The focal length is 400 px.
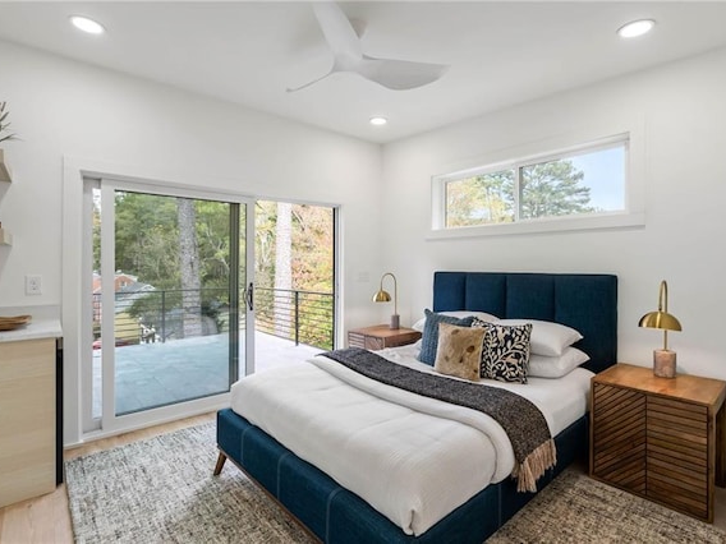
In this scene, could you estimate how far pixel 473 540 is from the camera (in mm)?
1682

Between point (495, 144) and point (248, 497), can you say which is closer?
point (248, 497)

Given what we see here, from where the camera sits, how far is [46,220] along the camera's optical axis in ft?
9.08

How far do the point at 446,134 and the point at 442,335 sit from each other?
2.26m

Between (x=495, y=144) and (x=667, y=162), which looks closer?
(x=667, y=162)

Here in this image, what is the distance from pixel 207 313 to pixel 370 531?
8.49ft

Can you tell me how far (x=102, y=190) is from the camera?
305 centimetres

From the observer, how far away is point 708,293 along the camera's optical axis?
8.26 feet

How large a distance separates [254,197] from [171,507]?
101 inches

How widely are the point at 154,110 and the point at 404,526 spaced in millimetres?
3342

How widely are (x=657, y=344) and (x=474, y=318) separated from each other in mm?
1226

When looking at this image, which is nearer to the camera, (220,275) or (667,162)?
(667,162)

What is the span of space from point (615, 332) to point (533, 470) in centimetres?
147

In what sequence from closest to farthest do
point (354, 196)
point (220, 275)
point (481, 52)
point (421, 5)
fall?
point (421, 5) → point (481, 52) → point (220, 275) → point (354, 196)

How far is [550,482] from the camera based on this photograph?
233 cm

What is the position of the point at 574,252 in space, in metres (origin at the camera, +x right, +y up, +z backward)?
(1.67, 0.16, -3.13)

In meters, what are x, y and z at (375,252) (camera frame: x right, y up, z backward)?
(0.15, 0.23, -4.72)

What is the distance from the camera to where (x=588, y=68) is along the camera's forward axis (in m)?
2.82

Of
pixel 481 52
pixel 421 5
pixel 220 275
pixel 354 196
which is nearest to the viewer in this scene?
pixel 421 5

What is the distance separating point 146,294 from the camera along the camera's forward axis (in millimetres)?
3282

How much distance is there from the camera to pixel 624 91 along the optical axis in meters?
2.88

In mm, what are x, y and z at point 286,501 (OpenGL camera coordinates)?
(-364, -1104, -1932)

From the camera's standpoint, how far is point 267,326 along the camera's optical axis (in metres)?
7.43
